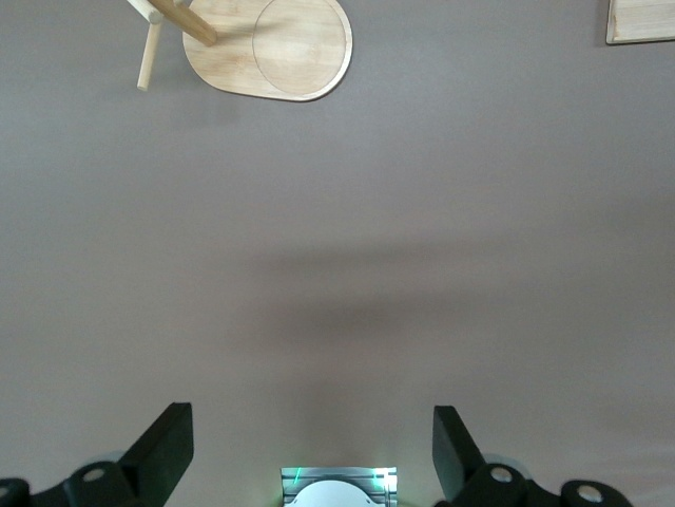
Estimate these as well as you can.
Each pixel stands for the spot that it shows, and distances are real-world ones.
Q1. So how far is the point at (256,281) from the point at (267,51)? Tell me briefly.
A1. Roughly 31.6 cm.

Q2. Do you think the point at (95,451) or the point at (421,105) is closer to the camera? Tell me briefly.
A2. the point at (421,105)

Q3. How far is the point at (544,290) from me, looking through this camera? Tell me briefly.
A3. It's roughly 58.9 cm from the lens.

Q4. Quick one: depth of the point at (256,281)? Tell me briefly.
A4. 61.3 cm from the camera.

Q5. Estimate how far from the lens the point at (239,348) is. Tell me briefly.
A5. 64.3 cm from the camera.

